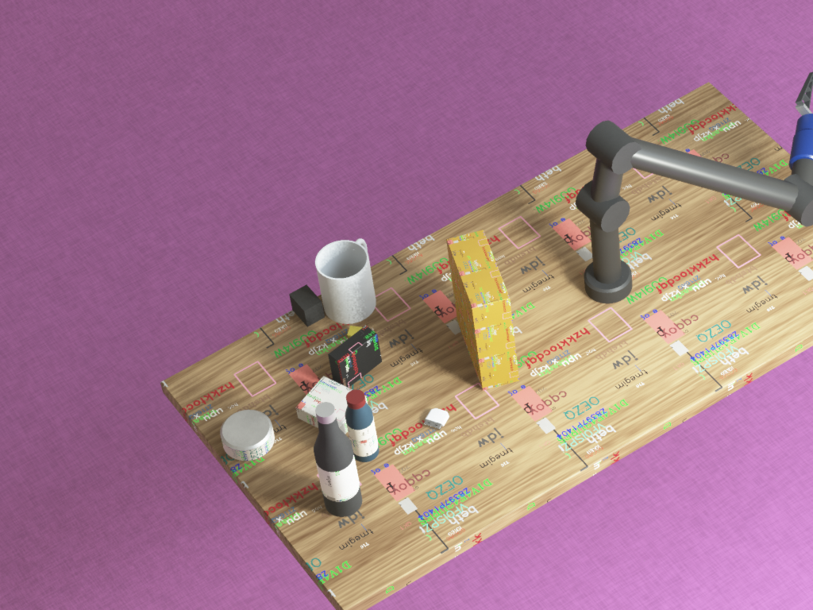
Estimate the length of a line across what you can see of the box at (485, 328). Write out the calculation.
Real size ≈ 25.6 cm
Edges: (472, 233), (494, 387)
Size in the image = sqrt((494 - 472)^2 + (387 - 233)^2) = 156 px
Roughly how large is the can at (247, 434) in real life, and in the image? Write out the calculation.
Real size ≈ 8.3 cm
Edges: (222, 441), (272, 428)
Size in the image = sqrt((272 - 222)^2 + (441 - 428)^2) = 52 px
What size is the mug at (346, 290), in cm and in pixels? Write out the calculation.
Real size ≈ 13.9 cm
Edges: (338, 240), (352, 323)
Size in the image = sqrt((352 - 338)^2 + (323 - 240)^2) = 84 px
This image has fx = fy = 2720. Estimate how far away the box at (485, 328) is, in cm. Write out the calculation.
Distance = focal length * real size / size in the image = 2720 * 25.6 / 156 = 446.4 cm
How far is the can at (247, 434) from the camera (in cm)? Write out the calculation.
Distance = focal length * real size / size in the image = 2720 * 8.3 / 52 = 434.2 cm
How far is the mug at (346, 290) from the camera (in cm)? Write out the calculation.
Distance = focal length * real size / size in the image = 2720 * 13.9 / 84 = 450.1 cm
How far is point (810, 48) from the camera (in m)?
6.045
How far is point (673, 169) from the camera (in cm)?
434.2
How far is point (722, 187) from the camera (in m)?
4.377
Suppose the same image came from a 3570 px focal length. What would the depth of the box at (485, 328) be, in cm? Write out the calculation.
Distance = focal length * real size / size in the image = 3570 * 25.6 / 156 = 585.8 cm
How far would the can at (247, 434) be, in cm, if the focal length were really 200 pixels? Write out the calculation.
Distance = focal length * real size / size in the image = 200 * 8.3 / 52 = 31.9 cm
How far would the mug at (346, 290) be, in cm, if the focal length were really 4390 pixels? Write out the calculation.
Distance = focal length * real size / size in the image = 4390 * 13.9 / 84 = 726.4 cm
